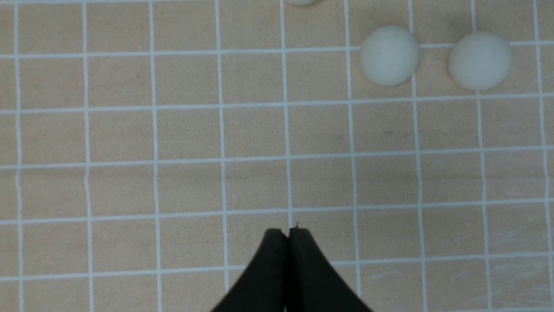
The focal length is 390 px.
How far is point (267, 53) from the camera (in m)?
0.287
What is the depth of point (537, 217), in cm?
29.0
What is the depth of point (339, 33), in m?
0.289
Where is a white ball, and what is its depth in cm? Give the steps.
Position in the image: (479, 57)
Endpoints: (480, 31), (480, 89)
Size in pixels = 89 - 31 = 58 px
Actual size: about 3.8 cm
Depth = focal length * actual size / size in pixels = 390 * 3.8 / 58 = 25.6 cm
